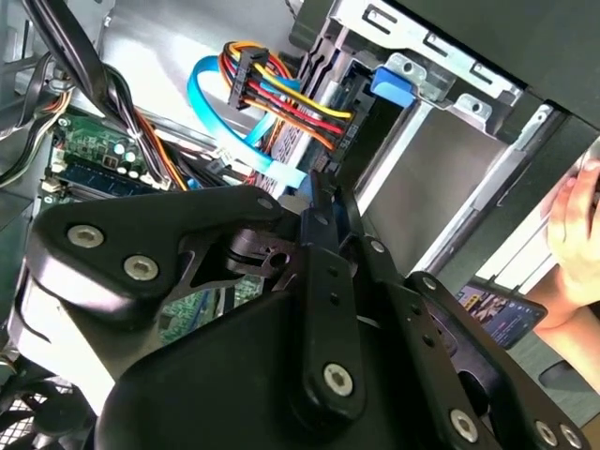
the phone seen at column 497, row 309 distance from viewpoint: 439 mm
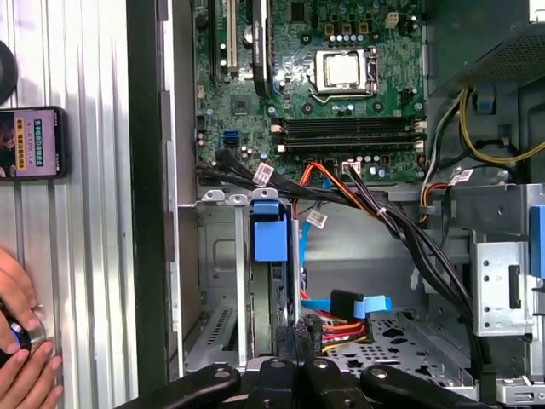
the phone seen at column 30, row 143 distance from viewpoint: 368 mm
